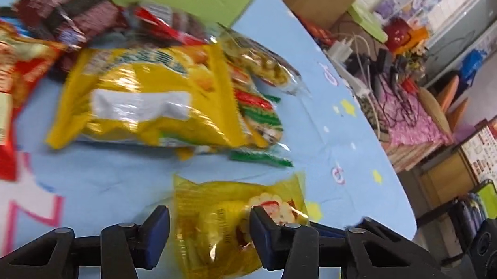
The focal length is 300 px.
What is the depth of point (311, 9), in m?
0.888
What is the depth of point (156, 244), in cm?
10.4
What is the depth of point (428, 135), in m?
1.260
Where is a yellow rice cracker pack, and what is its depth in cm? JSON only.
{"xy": [214, 244], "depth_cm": 13.4}
